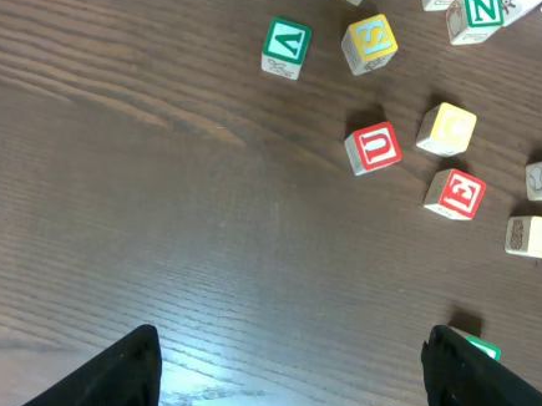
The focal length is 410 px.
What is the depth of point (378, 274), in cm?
32.2
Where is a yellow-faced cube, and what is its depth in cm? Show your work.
Location: (368, 42)
Edges: (344, 54), (393, 35)
Apparent size = sqrt((393 - 344)^2 + (54 - 35)^2) = 53 px
Actual size: about 3.8 cm
Distance = focal length * actual size / apparent size = 410 * 3.8 / 53 = 29.4 cm
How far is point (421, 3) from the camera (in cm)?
33.5
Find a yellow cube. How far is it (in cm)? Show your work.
Location: (537, 236)
Edges: (534, 257), (539, 216)
Apparent size = sqrt((539 - 534)^2 + (257 - 216)^2) = 41 px
Actual size: about 3.1 cm
Distance = focal length * actual size / apparent size = 410 * 3.1 / 41 = 31.0 cm
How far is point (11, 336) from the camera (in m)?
0.30
